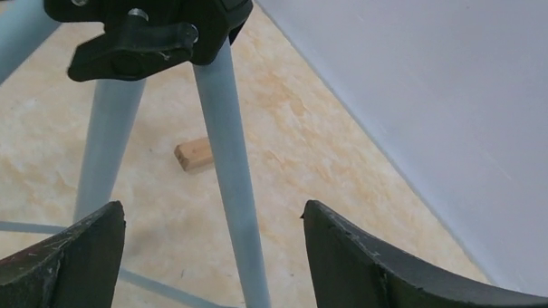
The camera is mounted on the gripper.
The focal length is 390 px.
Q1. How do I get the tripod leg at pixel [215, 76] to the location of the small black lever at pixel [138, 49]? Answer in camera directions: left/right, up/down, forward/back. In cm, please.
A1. 1.9 centimetres to the left; 0.1 centimetres up; 2.8 centimetres back

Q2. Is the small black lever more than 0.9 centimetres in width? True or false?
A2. true

